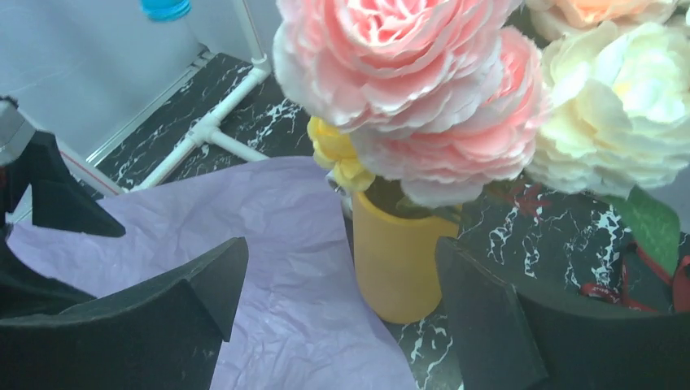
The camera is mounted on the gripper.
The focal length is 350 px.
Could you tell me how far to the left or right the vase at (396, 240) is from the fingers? Laterally, the vase at (396, 240) lies away from the gripper tips by 2.0 inches to the right.
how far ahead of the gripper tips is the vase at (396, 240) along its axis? Depth-wise, along the approach, the vase at (396, 240) lies in front of the fingers by 2.9 inches.
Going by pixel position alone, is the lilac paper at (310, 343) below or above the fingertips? In the photo, the lilac paper at (310, 343) is below the fingertips.
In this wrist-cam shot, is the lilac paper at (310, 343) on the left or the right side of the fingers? In the photo, the lilac paper is found to the left of the gripper.
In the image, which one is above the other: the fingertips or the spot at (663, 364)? In the image, the fingertips are above the spot at (663, 364).
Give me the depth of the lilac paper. The z-distance from the camera to the lilac paper is 19.0 inches.
